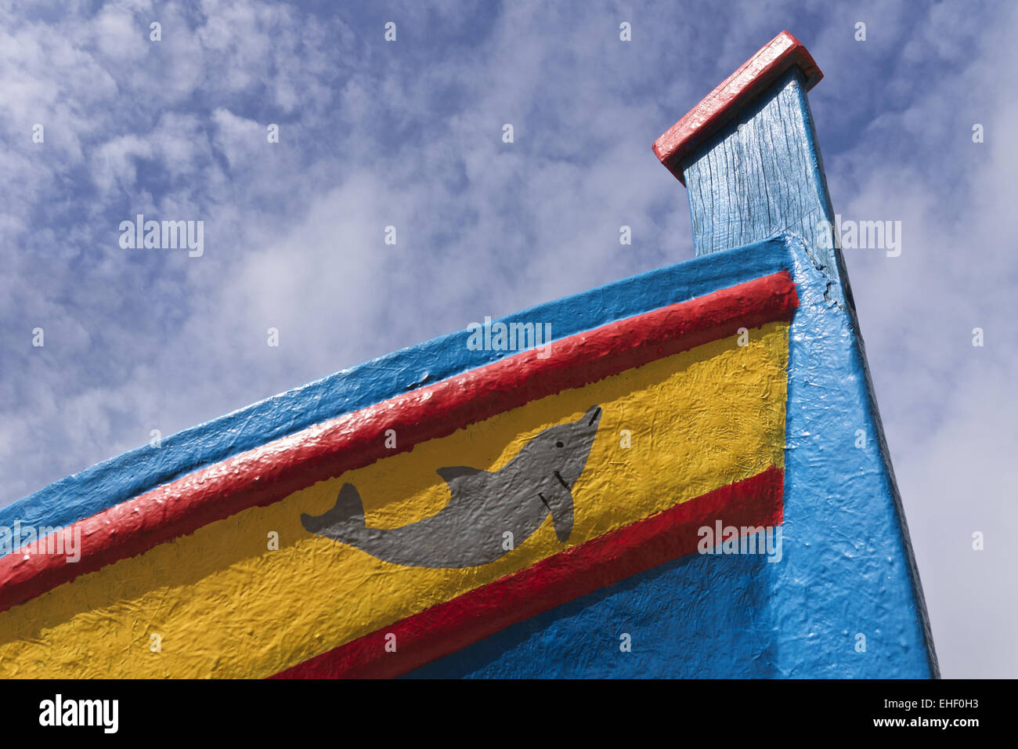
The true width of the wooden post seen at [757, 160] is 6.5 inches.
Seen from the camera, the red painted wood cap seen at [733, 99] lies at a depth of 33.0 inches.
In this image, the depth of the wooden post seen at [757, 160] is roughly 32.0 inches.
